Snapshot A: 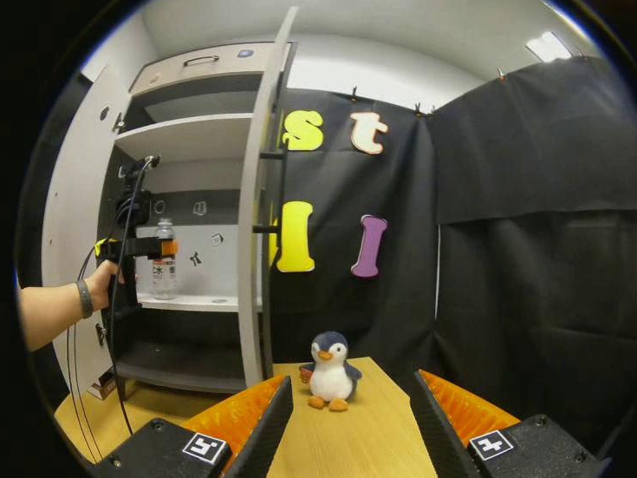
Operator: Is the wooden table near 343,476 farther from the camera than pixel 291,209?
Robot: no
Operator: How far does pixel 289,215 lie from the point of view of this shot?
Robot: 999 millimeters
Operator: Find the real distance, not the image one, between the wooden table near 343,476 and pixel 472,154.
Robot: 1277 millimeters
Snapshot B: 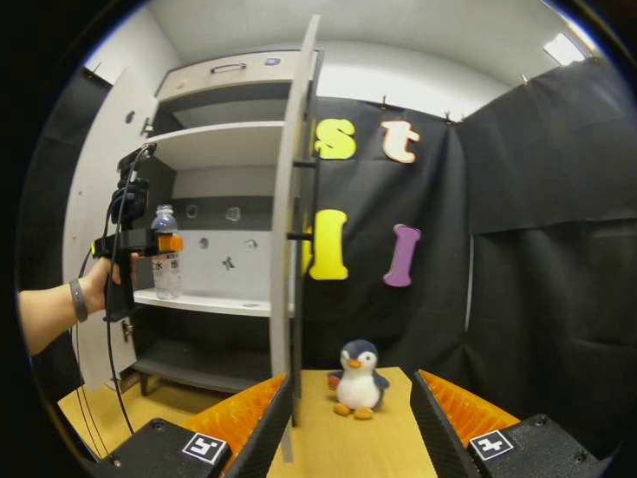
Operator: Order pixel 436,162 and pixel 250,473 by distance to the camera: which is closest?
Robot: pixel 250,473
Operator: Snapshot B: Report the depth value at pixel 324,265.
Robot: 985 millimeters
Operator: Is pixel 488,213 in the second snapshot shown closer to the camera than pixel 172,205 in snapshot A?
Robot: no
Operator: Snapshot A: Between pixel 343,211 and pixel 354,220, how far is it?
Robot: 61 millimeters
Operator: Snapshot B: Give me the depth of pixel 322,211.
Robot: 1008 millimeters
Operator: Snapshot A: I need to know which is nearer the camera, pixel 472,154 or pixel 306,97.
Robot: pixel 472,154
